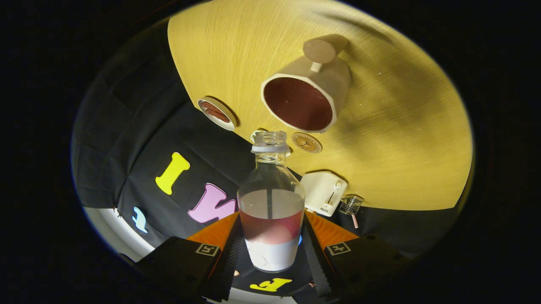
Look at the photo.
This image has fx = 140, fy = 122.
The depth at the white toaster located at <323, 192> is 443 millimetres.
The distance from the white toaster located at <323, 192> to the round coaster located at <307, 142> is 202 millimetres.
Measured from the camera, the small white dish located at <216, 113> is 556 millimetres away.
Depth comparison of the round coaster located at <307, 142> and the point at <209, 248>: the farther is the round coaster located at <307, 142>.
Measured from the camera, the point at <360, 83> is 167 millimetres away.
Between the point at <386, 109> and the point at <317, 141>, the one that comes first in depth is the point at <386, 109>.
